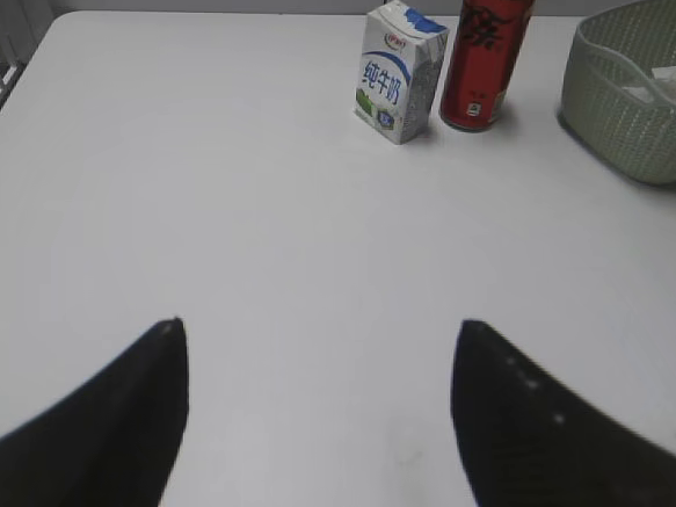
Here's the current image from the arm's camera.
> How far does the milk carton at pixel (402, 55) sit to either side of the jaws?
Right: 7.1 centimeters.
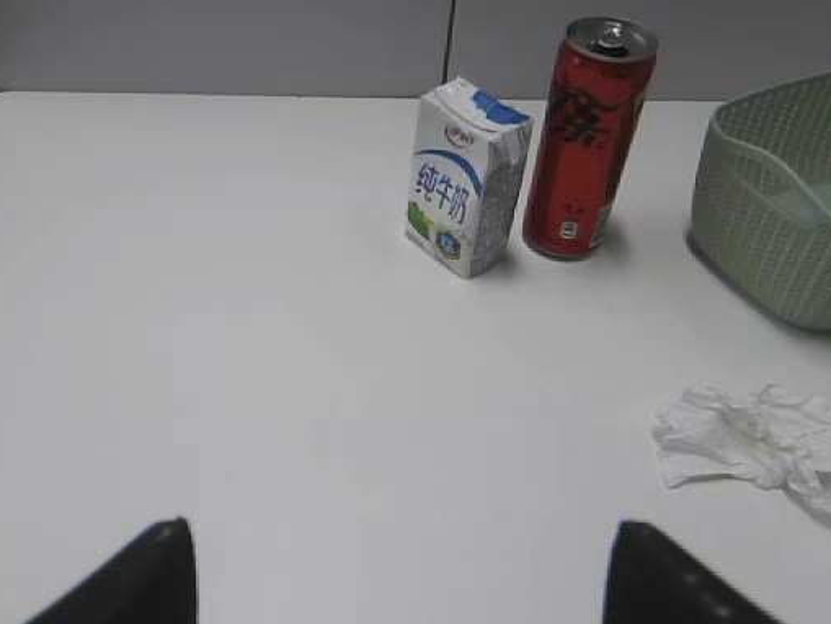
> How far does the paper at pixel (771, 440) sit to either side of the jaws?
Right: 20.0 centimeters.
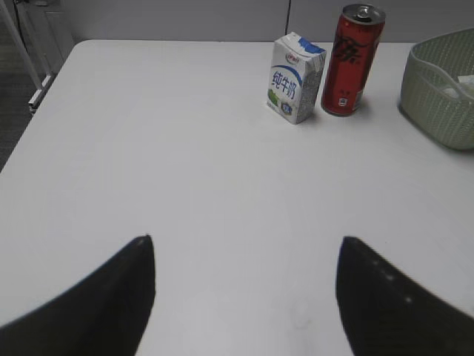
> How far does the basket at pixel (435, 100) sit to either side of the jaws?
Right: 24.2 centimeters.
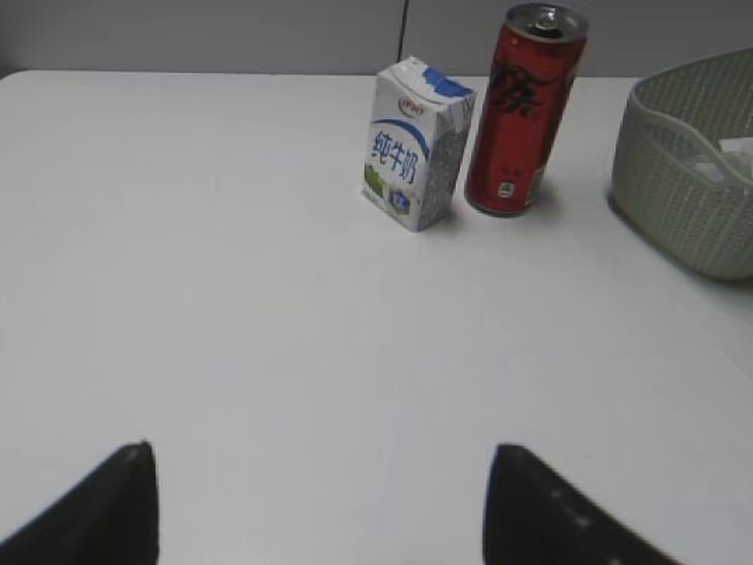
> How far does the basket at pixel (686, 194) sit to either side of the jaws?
Right: 24.7 centimeters.
